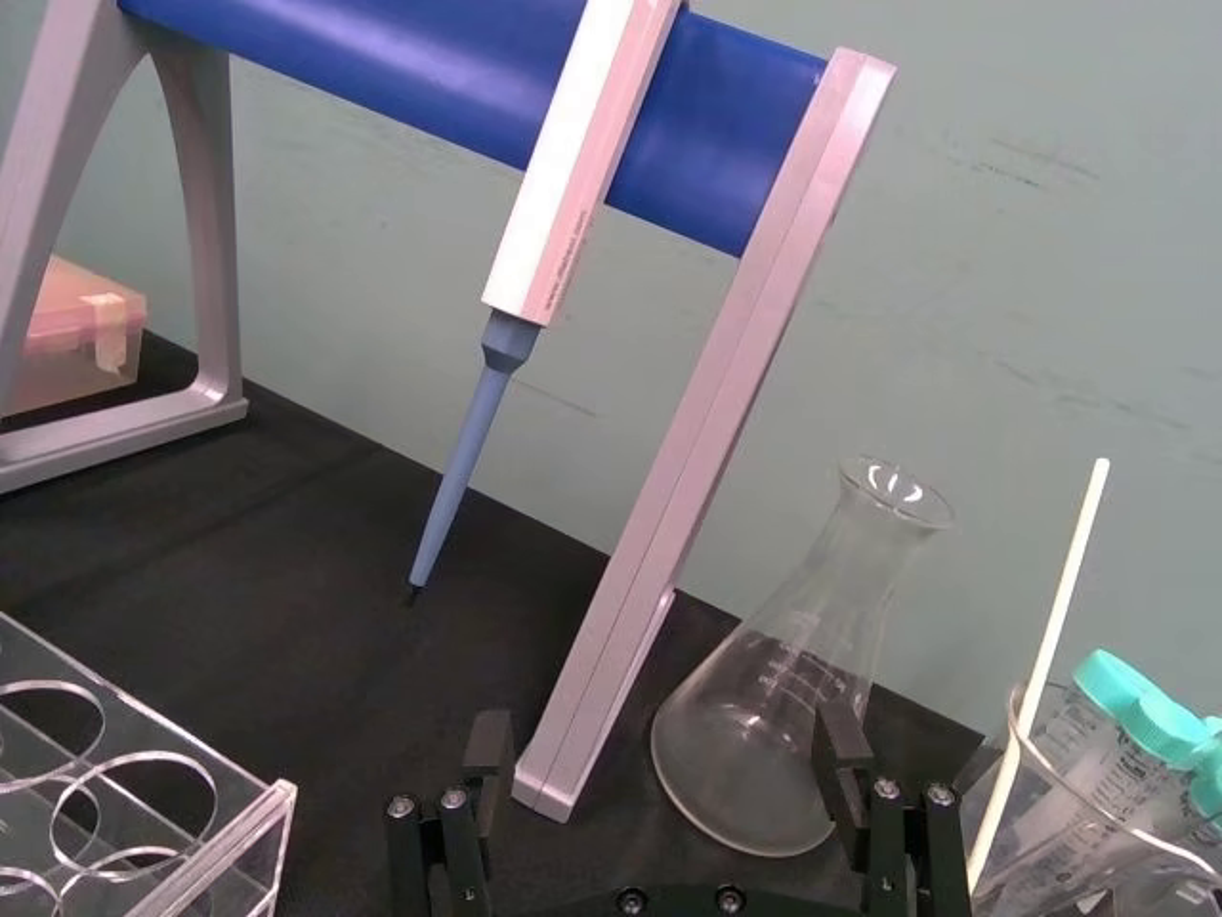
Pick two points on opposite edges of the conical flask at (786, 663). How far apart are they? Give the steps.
Actual span ≈ 15.5 cm
Edges: (718, 837), (867, 457)
Apparent span = sqrt((867 - 718)^2 + (837 - 457)^2) = 408 px
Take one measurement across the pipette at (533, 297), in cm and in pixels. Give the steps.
Actual span ≈ 2.4 cm
Edges: (489, 279), (558, 307)
Apparent span = sqrt((558 - 489)^2 + (307 - 279)^2) = 74 px
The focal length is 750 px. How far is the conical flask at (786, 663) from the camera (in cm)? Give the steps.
Depth = focal length * actual span / apparent span = 750 * 15.5 / 408 = 28.5 cm
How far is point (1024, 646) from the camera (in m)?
0.632
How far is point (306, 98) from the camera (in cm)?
71.1
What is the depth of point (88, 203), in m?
0.841
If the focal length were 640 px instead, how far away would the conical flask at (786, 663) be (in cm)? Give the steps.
Depth = focal length * actual span / apparent span = 640 * 15.5 / 408 = 24.3 cm
